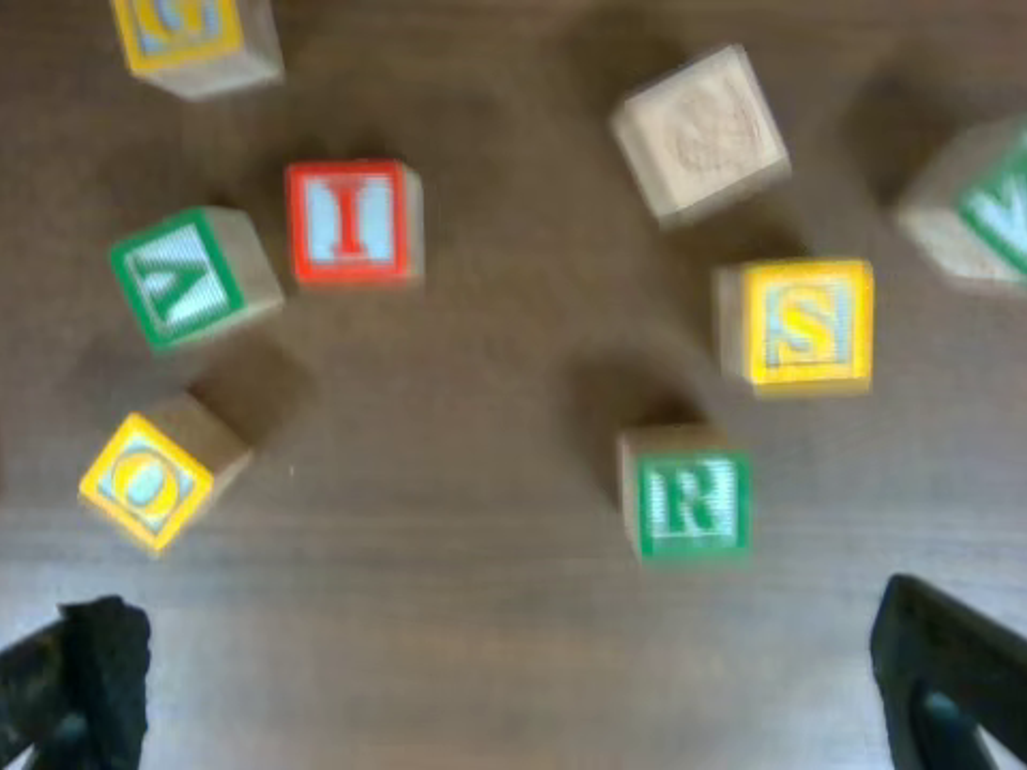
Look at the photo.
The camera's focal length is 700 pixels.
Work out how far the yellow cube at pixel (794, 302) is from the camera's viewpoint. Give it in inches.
About 7.0 in.

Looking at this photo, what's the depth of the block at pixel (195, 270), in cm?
The depth is 18.5 cm.

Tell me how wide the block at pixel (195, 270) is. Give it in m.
Around 0.040 m, I'd say.

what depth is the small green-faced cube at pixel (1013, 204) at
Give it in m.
About 0.171 m from the camera.

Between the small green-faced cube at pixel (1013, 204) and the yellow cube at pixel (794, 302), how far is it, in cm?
Roughly 5.7 cm in a straight line.

